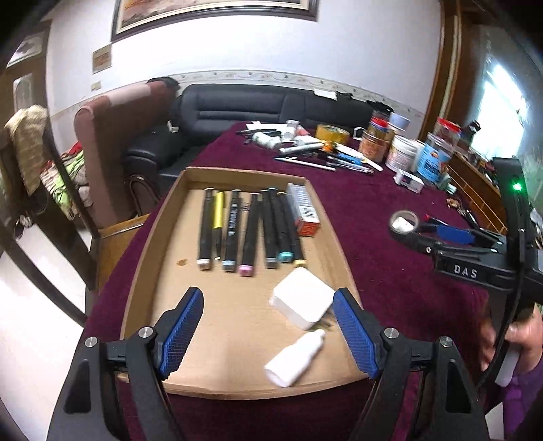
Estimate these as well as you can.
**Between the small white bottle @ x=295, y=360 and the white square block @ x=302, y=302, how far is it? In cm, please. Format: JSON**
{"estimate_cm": 5.6}

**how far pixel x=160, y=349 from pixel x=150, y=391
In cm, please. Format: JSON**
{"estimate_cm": 2.2}

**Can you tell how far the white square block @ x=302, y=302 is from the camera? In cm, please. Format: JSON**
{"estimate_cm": 18.3}

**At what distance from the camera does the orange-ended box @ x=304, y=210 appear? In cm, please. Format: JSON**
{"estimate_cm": 28.1}

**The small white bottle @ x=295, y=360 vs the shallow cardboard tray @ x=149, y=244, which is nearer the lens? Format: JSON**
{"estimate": "small white bottle"}

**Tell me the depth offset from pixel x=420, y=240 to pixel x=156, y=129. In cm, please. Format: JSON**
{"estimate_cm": 107.9}

